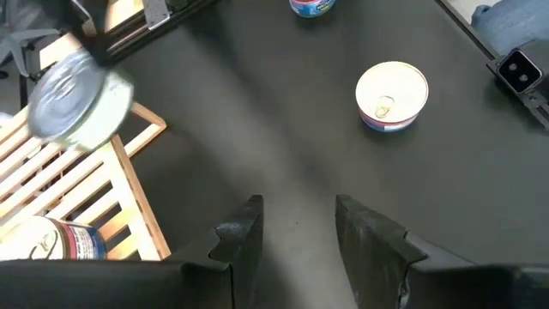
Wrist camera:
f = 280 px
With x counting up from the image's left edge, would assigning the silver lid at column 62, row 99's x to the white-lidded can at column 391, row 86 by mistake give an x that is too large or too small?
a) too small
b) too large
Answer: a
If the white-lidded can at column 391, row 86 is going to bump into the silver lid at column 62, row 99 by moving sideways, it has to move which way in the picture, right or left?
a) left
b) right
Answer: a
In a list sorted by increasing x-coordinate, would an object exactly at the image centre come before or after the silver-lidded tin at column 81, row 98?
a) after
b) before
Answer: a
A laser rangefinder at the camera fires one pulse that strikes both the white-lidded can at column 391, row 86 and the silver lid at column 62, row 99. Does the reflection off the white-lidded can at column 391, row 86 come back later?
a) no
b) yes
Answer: b
